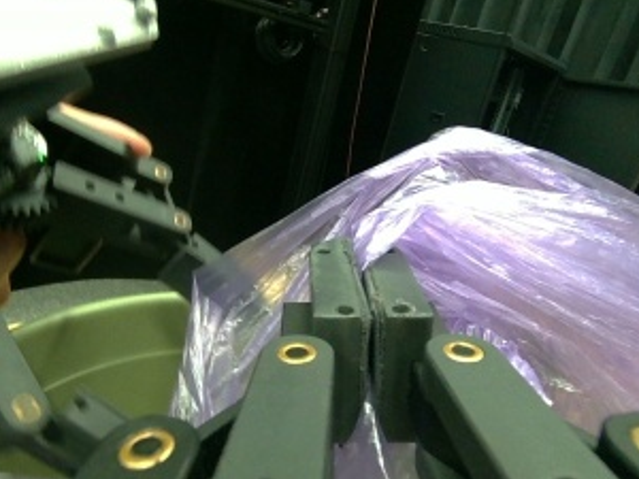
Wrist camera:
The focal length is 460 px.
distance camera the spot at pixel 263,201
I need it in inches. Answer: About 62.4 inches.
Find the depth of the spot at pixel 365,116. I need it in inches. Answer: About 60.6 inches.
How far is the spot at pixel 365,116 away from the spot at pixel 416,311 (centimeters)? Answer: About 152.7 centimeters.
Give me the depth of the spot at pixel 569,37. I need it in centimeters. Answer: About 179.5 centimeters.
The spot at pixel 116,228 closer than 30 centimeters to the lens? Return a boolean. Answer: True
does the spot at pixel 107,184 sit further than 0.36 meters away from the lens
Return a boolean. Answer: False
